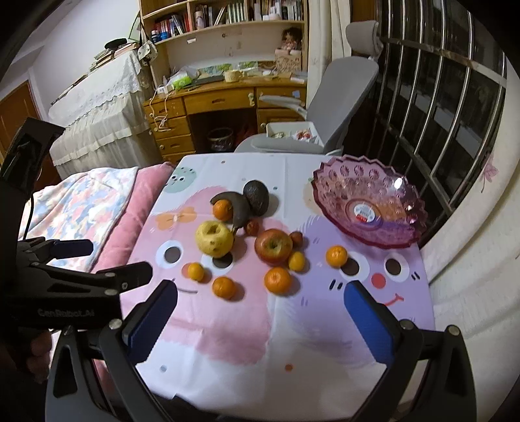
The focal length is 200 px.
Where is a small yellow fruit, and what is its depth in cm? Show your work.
Pixel: (296, 261)
Opposite edges: (297, 251), (297, 272)
Apparent size = 272 - 251 = 21 px
Actual size ≈ 3.7 cm
Depth = focal length * actual size / apparent size = 200 * 3.7 / 21 = 35.2 cm
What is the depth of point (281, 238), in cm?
33.3
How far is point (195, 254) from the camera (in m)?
0.387
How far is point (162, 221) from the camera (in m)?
0.448
